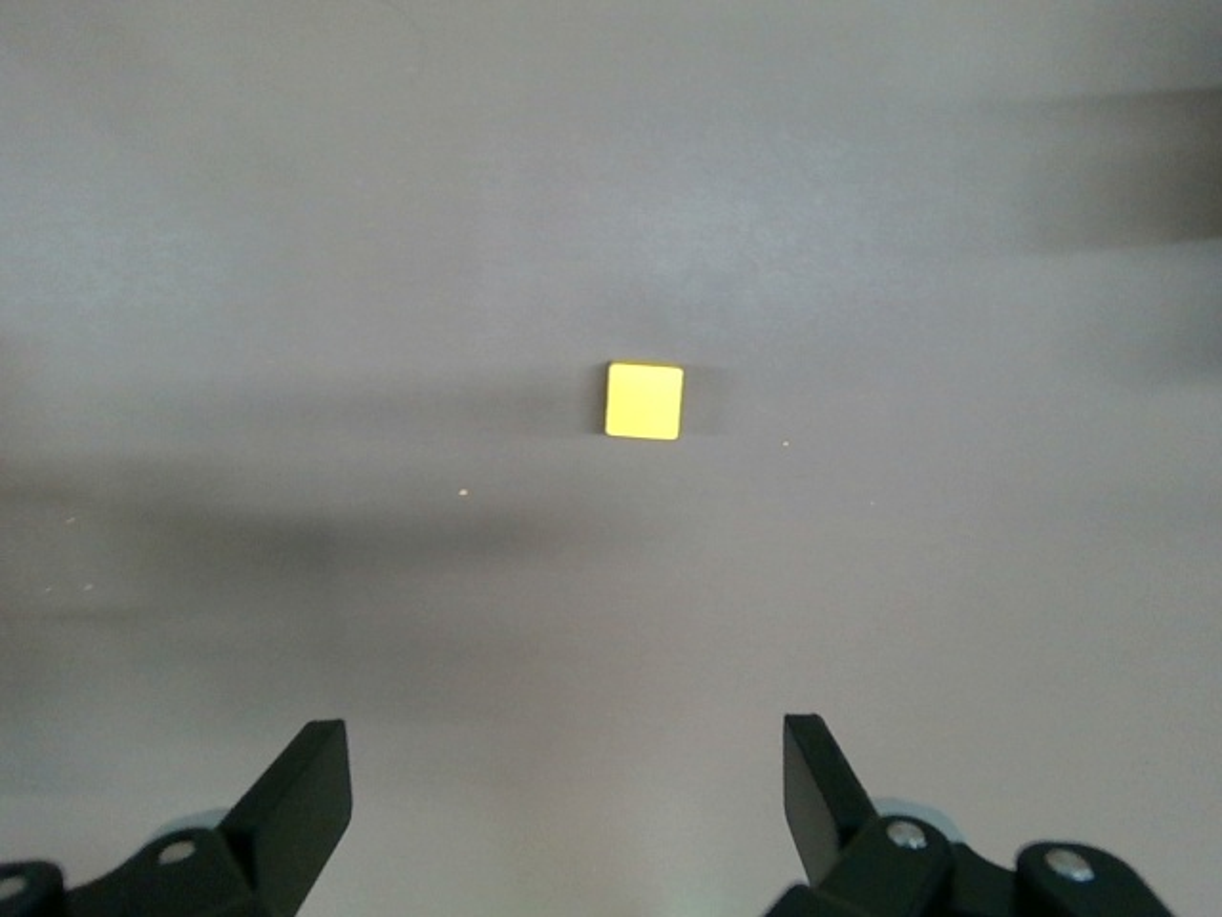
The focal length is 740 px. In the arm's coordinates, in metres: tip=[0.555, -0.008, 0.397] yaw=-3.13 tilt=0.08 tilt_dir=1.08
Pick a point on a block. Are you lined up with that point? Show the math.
Block: pixel (646, 402)
Where the gripper would land: (616, 442)
Gap right in the image: about 0.022 m
Gap up in the image: about 0.033 m
Image right, in the arm's axes = (cos(yaw), sin(yaw)) = (cos(-3.13), sin(-3.13)) = (-1.000, -0.012)
Image up, in the arm's axes = (-sin(yaw), cos(yaw)) = (0.012, -1.000)
Move = gap right * image right + gap up * image up = 0.022 * (-1.000, -0.012) + 0.033 * (0.012, -1.000) = (-0.022, -0.033) m
New position = tip + move = (0.555, -0.008) + (-0.022, -0.033) = (0.533, -0.041) m
Distance to move = sqrt((-0.022)^2 + (-0.033)^2) = 0.040 m
Lined up (within 0.02 m)? 0.040 >= 0.02, so no
